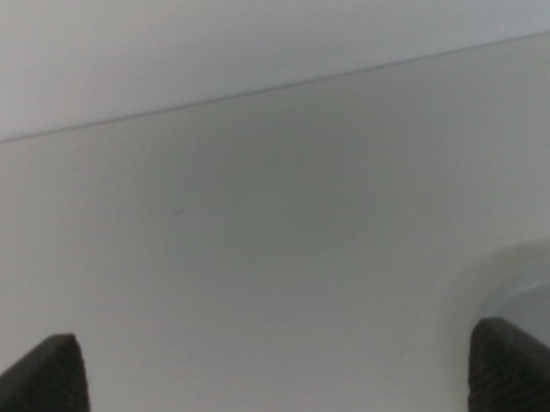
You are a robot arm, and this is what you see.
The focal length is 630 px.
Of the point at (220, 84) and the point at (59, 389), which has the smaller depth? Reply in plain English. I'd say the point at (59, 389).
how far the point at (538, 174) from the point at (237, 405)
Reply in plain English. Close to 13.2 inches.
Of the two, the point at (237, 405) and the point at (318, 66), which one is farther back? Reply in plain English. The point at (318, 66) is the farther one.
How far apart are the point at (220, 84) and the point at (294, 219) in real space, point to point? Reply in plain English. roughly 6.3 inches
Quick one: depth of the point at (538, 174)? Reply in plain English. The point at (538, 174) sits about 22.3 inches away.
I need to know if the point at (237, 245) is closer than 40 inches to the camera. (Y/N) Y.
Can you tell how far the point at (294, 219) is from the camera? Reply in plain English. That's 20.3 inches.
